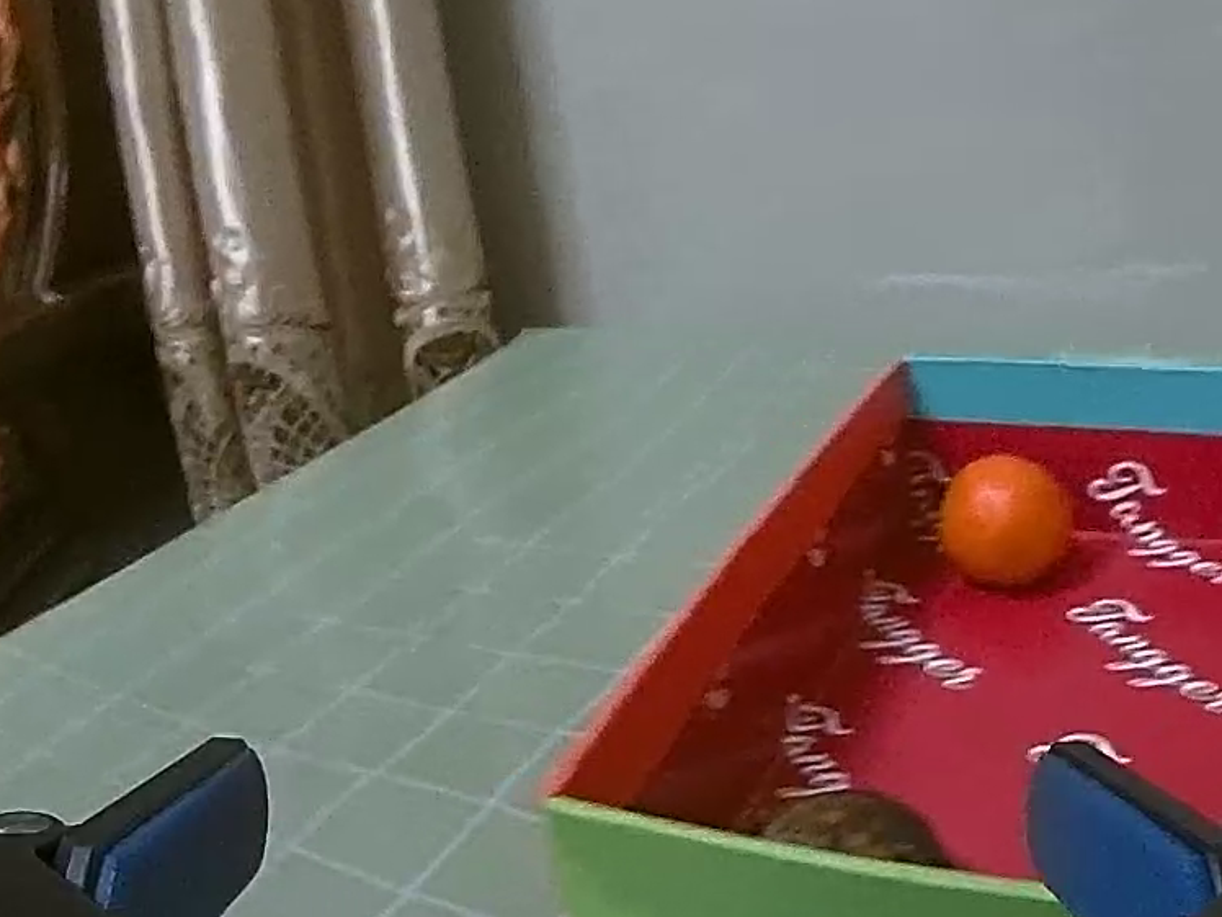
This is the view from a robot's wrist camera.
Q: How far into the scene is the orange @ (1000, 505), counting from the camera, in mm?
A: About 332 mm.
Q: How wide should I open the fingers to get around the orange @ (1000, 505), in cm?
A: About 3.7 cm.
